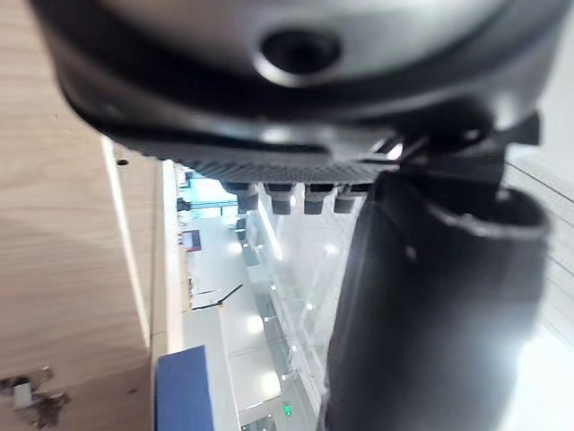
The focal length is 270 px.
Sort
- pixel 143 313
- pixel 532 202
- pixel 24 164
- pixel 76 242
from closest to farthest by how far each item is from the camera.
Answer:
1. pixel 532 202
2. pixel 24 164
3. pixel 76 242
4. pixel 143 313

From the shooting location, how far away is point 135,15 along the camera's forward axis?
4.5 cm

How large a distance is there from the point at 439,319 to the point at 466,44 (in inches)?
2.04

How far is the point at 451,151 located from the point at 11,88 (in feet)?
0.684

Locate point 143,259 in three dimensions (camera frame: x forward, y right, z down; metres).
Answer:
(0.376, -0.218, 0.040)

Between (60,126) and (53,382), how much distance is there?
0.255 m

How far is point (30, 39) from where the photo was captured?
129 mm

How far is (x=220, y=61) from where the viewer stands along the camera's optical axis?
0.052 m

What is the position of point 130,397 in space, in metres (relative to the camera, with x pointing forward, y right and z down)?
(0.315, -0.199, 0.197)

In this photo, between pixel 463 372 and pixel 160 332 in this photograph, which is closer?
pixel 463 372

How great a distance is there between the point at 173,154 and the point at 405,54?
55 mm

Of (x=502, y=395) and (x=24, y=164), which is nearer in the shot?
(x=502, y=395)

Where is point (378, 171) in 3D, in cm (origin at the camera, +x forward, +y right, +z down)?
(7.2, 2.1, -1.6)

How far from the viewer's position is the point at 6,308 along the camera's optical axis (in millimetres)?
198

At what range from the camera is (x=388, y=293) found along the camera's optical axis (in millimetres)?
57

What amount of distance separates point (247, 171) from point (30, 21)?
15.3 centimetres

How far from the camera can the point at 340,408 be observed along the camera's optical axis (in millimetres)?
68

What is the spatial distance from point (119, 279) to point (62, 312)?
0.053 m

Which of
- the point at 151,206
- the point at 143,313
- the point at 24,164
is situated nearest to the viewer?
the point at 24,164

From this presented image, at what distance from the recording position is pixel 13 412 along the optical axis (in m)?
0.257

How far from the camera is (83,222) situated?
18.8 centimetres

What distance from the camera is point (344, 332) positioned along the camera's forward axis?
0.221ft

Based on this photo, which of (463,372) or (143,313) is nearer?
(463,372)
